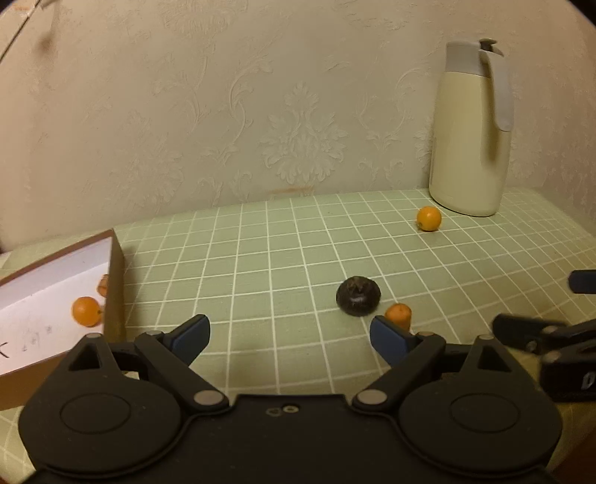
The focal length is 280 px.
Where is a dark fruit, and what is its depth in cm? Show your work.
Location: (358, 295)
Endpoints: (338, 288), (378, 304)
Apparent size = sqrt((378 - 338)**2 + (304 - 288)**2) = 43 px
Real size ~ 3.7 cm
Distance = focal length * real size / apparent size = 280 * 3.7 / 43 = 24.1 cm
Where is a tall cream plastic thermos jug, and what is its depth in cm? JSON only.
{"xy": [475, 99], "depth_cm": 26.9}
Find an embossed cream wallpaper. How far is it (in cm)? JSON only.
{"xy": [135, 110], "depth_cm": 34.9}
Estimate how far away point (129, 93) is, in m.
0.332
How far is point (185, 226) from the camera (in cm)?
38.9
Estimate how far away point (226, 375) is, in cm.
18.8
